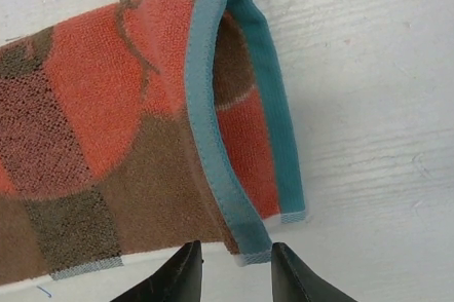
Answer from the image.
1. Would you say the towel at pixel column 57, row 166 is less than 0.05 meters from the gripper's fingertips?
No
